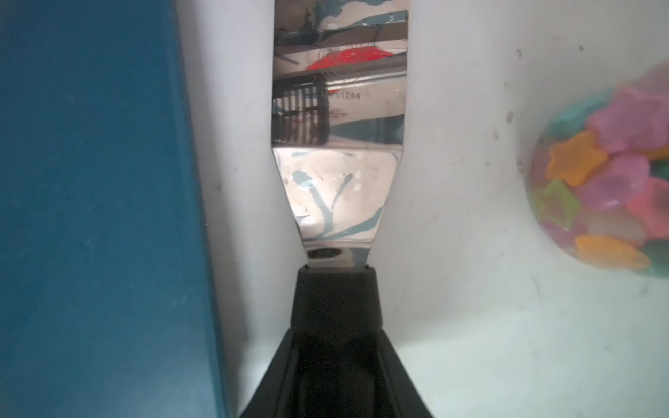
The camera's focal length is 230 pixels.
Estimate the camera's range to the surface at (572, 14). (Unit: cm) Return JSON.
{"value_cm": 12.7}
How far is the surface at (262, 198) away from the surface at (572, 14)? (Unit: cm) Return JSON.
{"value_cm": 18.8}
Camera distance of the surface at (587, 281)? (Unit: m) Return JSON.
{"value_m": 0.119}
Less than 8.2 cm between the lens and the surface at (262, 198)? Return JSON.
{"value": false}
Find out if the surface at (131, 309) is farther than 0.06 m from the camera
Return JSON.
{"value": true}
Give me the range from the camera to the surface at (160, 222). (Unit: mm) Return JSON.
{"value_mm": 97}
